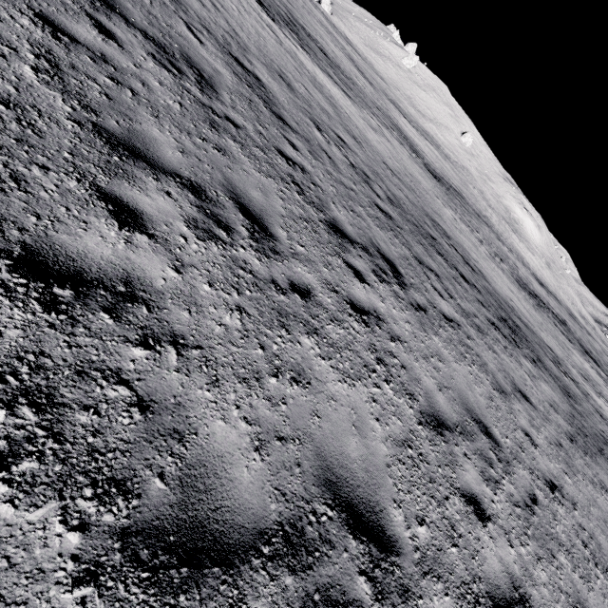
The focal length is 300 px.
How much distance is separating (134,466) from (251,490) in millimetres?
916

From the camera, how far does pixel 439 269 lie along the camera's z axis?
414 inches

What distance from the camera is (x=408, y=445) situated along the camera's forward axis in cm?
409

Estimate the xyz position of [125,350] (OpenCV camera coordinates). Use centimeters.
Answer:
(-140, 36, 239)

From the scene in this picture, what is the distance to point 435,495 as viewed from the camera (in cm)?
387

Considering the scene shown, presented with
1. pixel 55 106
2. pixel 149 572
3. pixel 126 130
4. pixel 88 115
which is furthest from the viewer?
pixel 126 130

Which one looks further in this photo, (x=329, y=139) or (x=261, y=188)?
(x=329, y=139)

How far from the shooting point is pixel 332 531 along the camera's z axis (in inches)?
106

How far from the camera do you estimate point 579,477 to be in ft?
26.0

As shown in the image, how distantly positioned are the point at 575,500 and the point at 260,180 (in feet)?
31.9

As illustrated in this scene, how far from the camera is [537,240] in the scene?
72.4 metres

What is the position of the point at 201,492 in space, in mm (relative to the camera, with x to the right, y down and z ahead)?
(-737, 1361, 2193)

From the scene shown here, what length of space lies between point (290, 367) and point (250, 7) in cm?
1942

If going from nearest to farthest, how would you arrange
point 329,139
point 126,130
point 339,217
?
point 126,130, point 339,217, point 329,139

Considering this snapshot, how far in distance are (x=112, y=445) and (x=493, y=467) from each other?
590 centimetres

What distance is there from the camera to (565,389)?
43.1 ft

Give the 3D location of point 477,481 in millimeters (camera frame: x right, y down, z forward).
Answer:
(2673, 2732, 4688)

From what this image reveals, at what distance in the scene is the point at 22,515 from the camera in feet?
5.21

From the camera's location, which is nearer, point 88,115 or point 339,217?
point 88,115

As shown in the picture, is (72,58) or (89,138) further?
(72,58)

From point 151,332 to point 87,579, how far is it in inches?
62.0

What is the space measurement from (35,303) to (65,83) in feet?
10.2

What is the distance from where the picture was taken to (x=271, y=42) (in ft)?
44.4
